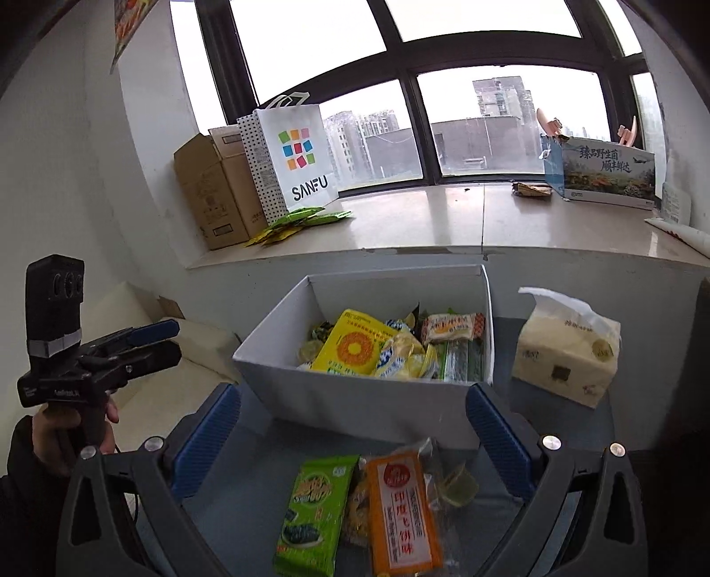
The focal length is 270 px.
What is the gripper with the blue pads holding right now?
Nothing, its jaws are open.
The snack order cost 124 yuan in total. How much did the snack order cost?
The snack order cost 124 yuan.
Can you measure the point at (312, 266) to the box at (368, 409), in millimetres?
349 mm
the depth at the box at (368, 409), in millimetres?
260 mm
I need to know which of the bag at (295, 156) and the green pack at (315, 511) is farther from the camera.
The bag
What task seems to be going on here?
Sorting packaged snacks with a white box.
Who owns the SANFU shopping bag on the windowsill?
Can't tell from the photo.
